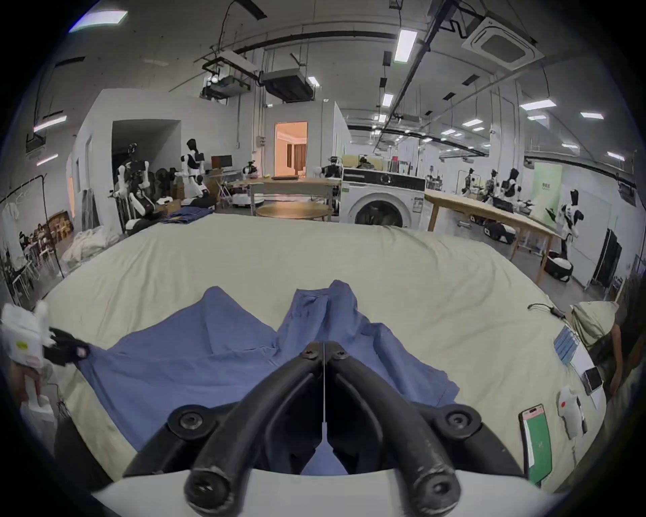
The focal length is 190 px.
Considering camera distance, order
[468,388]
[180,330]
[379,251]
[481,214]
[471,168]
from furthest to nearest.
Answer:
[471,168] > [481,214] > [379,251] > [180,330] > [468,388]

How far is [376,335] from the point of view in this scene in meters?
0.280

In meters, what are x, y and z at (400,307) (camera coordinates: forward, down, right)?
(0.389, 0.106, 0.171)

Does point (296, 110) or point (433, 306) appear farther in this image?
point (296, 110)

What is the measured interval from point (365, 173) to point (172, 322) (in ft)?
4.201

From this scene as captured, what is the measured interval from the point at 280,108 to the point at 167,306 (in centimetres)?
702.7

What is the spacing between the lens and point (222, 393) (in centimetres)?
19.3

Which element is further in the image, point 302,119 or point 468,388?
point 302,119

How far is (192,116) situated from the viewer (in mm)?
3326

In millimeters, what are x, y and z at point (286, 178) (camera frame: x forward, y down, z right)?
(1494, -667, -305)

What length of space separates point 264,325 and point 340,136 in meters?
7.744

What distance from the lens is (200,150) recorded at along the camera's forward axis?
3.972 metres

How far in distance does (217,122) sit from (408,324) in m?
6.596

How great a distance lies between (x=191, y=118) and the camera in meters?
3.334

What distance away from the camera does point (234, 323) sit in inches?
11.82

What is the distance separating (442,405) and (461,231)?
4213 mm

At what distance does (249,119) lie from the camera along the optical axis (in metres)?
4.695

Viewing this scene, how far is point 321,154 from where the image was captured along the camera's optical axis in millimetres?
5613

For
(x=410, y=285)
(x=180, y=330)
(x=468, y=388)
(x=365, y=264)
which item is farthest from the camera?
(x=365, y=264)

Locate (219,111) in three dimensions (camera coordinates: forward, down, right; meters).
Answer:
(4.111, -4.465, -3.129)

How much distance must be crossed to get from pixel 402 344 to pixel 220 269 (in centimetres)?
48.6

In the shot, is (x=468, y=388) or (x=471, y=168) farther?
(x=471, y=168)

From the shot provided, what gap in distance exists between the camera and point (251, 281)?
454 mm
